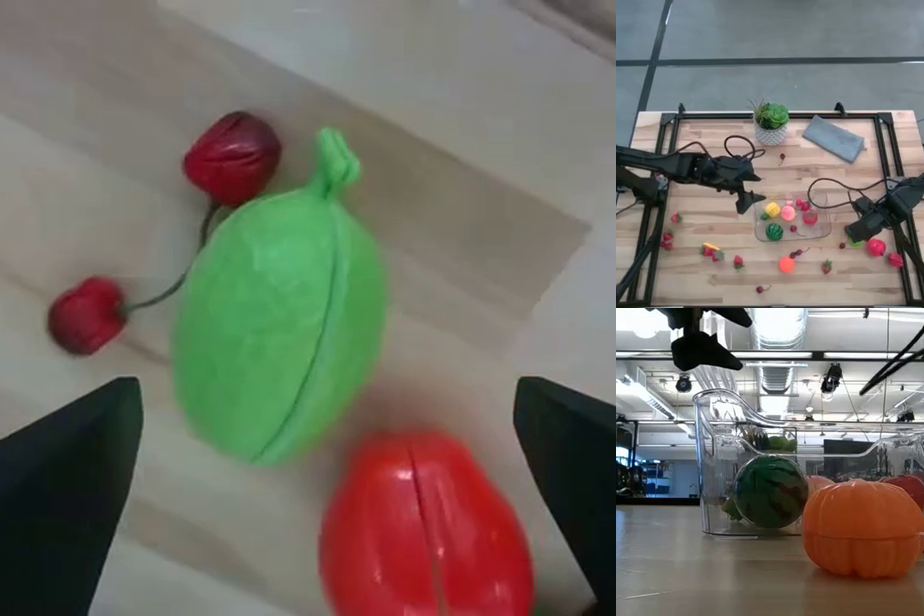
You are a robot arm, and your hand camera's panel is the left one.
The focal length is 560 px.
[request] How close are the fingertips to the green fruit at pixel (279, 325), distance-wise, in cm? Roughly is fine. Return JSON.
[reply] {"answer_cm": 2}
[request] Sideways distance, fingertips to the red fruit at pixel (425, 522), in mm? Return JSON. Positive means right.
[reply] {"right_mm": 23}
